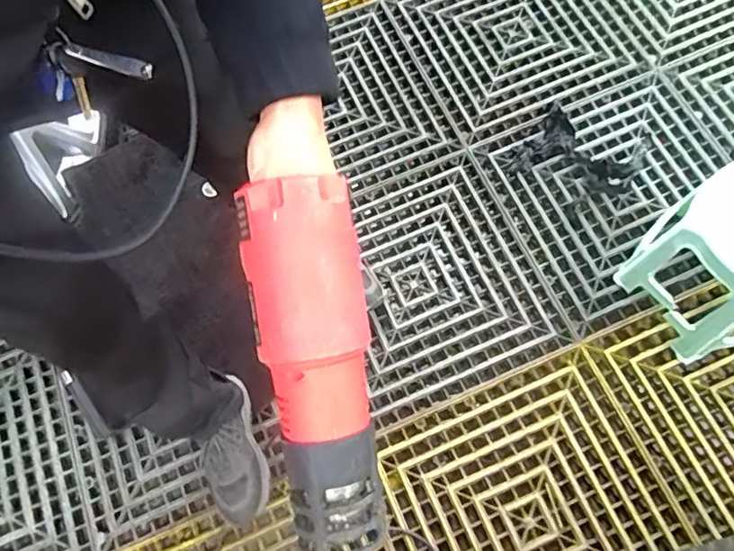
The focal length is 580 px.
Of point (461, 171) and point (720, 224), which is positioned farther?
point (461, 171)

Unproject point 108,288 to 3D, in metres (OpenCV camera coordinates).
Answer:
(-0.307, 0.015, 0.692)

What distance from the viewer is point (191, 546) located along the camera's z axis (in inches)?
41.33

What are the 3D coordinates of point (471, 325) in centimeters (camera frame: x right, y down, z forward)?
(21.5, 10.2, 118.6)

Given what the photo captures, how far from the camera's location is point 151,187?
1223 mm

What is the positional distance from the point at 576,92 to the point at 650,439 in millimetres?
784

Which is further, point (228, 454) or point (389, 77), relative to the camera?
point (389, 77)

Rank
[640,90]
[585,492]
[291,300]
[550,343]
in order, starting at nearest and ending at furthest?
[291,300]
[585,492]
[550,343]
[640,90]

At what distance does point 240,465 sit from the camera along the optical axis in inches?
38.46

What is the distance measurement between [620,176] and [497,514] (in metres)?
0.737

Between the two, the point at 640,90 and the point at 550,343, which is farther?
the point at 640,90

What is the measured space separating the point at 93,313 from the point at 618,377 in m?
0.916

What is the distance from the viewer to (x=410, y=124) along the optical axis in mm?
1371

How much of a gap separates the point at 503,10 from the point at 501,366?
88.3 cm

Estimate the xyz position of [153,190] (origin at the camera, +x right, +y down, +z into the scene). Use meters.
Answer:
(-0.448, -0.178, 1.223)

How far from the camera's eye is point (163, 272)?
3.880ft

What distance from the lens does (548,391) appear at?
1.119 meters

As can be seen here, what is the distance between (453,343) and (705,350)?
0.456 m

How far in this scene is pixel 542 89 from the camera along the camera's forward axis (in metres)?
1.364

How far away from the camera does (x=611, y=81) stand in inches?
52.53

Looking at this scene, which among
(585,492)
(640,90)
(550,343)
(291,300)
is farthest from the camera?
(640,90)

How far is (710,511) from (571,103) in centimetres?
88.4

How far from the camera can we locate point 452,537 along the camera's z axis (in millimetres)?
1021
